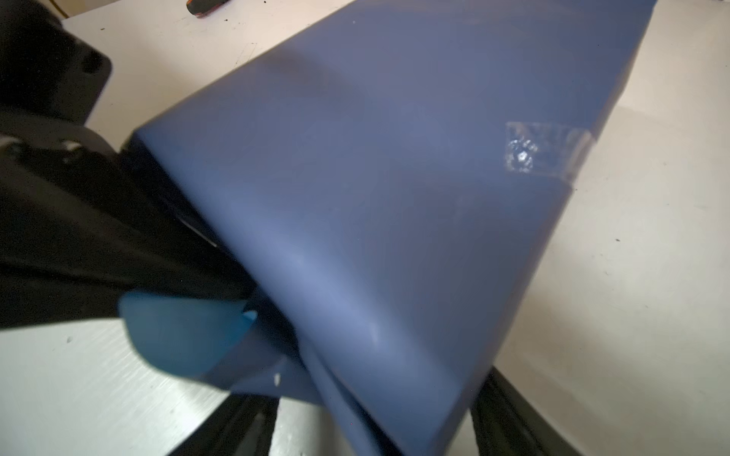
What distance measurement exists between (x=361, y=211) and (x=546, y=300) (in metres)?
0.11

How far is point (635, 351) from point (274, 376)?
15.2cm

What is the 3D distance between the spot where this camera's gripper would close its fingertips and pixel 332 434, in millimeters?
37

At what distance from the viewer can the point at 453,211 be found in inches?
2.66

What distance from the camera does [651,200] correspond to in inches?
5.99

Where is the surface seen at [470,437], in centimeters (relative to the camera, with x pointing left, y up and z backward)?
(-3.9, -8.1, -10.2)

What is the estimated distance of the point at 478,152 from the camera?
7.9 cm

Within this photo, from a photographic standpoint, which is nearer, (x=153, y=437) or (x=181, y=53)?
(x=153, y=437)

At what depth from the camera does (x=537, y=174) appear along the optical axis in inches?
2.86

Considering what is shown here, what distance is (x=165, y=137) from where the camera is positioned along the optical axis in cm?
8.6

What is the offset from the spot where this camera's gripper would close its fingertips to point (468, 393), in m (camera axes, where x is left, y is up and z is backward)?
(-0.019, 0.020, 0.046)

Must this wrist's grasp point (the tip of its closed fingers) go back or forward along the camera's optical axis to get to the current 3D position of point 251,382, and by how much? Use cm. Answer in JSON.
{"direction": "back", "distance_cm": 2.7}

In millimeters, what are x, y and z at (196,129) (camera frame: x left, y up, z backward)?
(61, 30, -88)

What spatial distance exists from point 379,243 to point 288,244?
2.3cm

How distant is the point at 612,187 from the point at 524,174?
136mm

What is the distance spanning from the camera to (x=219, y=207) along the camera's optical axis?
72 mm

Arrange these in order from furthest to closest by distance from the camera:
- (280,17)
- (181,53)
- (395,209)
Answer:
1. (280,17)
2. (181,53)
3. (395,209)

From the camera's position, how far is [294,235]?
0.06m

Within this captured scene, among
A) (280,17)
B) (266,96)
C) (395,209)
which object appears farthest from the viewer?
(280,17)

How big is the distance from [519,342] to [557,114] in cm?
9.3

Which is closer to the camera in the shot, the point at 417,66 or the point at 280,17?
the point at 417,66

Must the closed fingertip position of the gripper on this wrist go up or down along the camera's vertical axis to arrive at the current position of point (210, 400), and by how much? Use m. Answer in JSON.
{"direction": "down", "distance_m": 0.025}

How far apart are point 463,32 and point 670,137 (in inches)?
7.03

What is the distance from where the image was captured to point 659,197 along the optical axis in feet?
0.50

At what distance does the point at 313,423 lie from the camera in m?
0.11

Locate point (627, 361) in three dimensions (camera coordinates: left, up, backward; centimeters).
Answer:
(-11.2, -5.8, -11.2)

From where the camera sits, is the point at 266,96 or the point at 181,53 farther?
the point at 181,53
